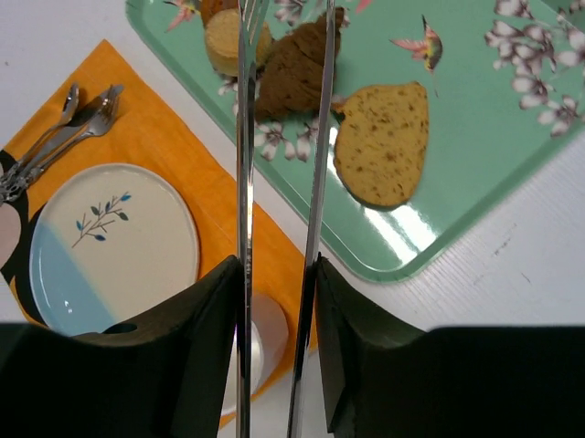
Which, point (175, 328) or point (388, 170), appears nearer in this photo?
point (175, 328)

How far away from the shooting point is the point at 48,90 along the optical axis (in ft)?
1.452

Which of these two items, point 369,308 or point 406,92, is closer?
point 369,308

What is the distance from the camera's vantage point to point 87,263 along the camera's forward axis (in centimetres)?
39.4

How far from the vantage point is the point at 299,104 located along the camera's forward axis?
32.3 centimetres

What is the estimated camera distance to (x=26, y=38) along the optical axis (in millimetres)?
458

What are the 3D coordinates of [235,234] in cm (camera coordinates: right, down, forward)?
(-5.8, 1.0, 36.1)

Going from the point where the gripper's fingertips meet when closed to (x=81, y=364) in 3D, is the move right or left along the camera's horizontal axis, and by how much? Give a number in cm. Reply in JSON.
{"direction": "left", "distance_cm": 1.9}

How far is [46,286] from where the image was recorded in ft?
1.316

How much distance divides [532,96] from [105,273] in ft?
1.493

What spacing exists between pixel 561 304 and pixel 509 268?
0.159 feet

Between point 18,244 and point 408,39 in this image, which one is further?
point 18,244

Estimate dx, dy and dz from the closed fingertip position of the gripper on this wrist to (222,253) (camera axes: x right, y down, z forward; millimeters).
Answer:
(-65, 13, 213)

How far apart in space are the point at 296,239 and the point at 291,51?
17.1 centimetres

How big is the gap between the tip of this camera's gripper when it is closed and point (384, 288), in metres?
0.207

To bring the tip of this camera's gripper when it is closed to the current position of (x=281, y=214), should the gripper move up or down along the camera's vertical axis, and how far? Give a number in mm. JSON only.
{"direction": "up", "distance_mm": 26}

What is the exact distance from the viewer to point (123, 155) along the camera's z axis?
0.401m

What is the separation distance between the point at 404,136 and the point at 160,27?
30.9 cm

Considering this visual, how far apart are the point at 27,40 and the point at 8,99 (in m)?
0.081

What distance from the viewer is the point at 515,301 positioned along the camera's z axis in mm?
306

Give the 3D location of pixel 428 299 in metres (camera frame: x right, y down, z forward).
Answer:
(0.122, 0.068, 0.321)

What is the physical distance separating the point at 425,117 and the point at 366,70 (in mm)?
82

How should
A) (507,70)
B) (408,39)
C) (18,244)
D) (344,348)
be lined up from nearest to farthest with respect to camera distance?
(344,348)
(507,70)
(408,39)
(18,244)

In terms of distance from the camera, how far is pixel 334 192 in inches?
13.64

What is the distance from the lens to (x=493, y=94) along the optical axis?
32.1 cm

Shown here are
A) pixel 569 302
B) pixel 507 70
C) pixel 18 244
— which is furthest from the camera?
pixel 18 244

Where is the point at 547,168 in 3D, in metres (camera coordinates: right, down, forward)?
(0.222, -0.049, 0.309)
